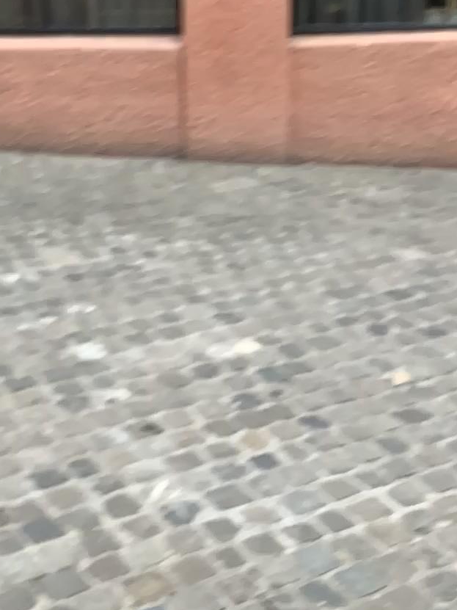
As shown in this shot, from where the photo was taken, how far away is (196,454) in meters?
2.97

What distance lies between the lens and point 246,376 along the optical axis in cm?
337

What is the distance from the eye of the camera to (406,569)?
2.54 m

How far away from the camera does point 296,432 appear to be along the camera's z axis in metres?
3.08

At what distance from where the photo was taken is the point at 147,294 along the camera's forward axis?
3913 millimetres

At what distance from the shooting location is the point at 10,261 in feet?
13.8

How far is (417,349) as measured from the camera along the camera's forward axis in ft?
11.7

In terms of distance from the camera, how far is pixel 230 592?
246 centimetres

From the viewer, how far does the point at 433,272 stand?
4145mm

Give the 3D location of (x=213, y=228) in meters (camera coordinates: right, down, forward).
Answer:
(-0.06, -0.29, 4.57)

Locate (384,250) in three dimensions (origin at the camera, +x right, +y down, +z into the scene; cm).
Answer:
(58, -20, 435)
